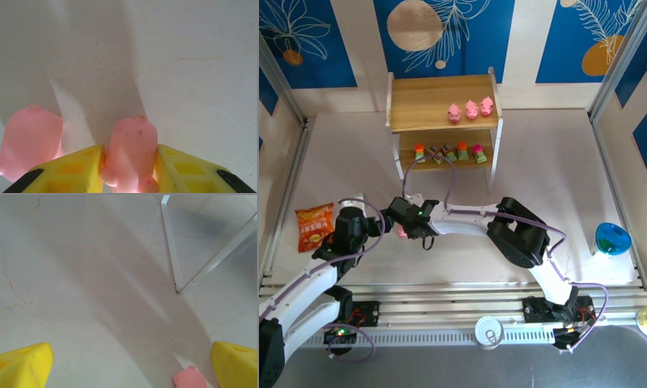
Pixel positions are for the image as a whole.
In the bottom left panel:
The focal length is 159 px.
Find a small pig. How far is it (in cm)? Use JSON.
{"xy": [189, 379], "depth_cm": 14.6}
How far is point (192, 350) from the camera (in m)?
0.186
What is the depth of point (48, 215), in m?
0.228
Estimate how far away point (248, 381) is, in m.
0.065
